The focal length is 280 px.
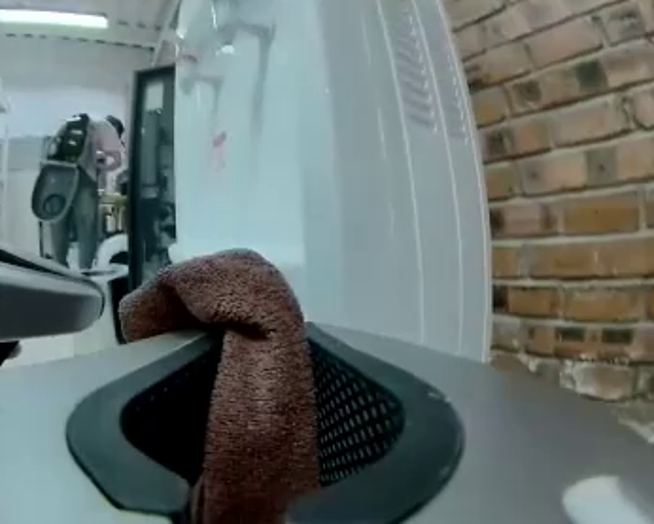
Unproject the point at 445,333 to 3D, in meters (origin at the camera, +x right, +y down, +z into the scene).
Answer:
(0.102, 0.064, 0.253)

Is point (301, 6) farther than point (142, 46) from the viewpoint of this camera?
No

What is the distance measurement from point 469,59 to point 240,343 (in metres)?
0.557

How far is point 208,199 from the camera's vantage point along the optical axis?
1.048 feet

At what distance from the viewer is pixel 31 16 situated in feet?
3.466

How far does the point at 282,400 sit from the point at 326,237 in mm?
91

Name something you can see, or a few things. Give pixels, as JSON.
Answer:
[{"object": "brown cloth", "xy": [248, 409]}]

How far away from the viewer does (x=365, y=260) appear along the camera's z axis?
0.542 ft

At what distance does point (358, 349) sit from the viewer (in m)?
0.088

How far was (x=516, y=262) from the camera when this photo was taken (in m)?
0.443

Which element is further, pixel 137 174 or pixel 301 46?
pixel 137 174

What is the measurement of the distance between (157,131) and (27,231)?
3.596 metres

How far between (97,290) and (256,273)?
10.5 cm

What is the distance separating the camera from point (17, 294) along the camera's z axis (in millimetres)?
82

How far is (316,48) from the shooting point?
0.437 ft

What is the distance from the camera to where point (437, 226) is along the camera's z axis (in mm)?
232

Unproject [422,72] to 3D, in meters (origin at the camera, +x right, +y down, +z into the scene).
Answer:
(0.095, -0.164, 0.222)

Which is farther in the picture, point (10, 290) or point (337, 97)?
point (337, 97)
